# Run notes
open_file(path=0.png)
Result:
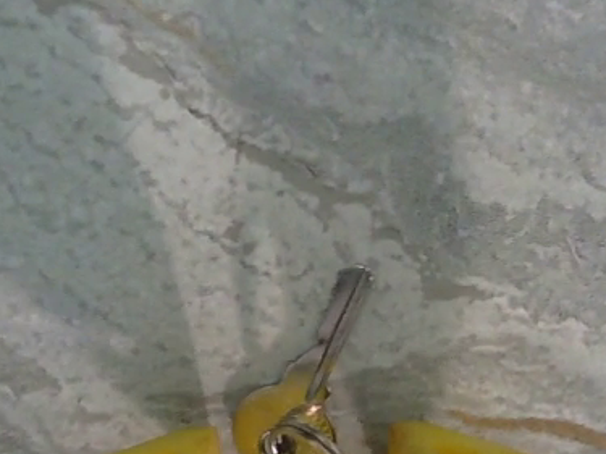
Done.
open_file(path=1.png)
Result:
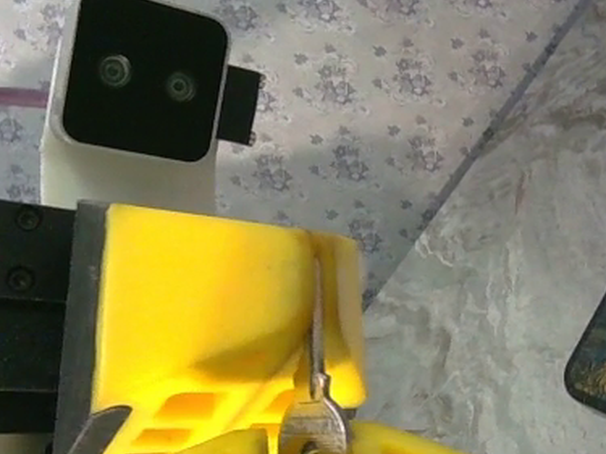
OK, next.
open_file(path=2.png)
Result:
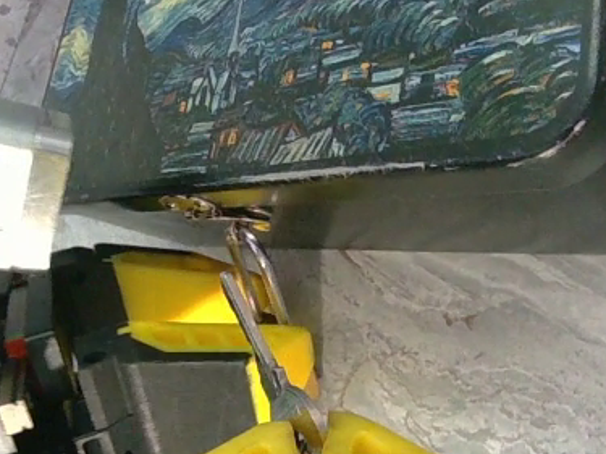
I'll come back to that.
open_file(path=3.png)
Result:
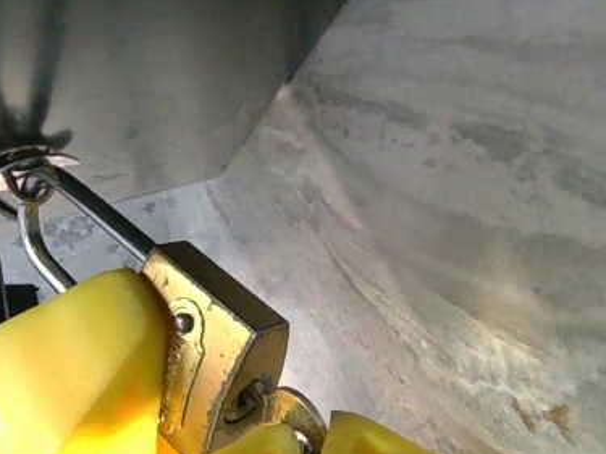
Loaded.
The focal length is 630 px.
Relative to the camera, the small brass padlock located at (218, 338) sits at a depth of 92 millimetres.
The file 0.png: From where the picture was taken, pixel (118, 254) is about 94 millimetres away.
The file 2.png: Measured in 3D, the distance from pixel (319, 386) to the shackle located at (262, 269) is 54 millimetres.
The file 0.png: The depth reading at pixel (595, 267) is 90 millimetres.
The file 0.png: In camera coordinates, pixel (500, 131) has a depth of 89 millimetres.
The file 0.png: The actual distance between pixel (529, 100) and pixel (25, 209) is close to 75 millimetres.
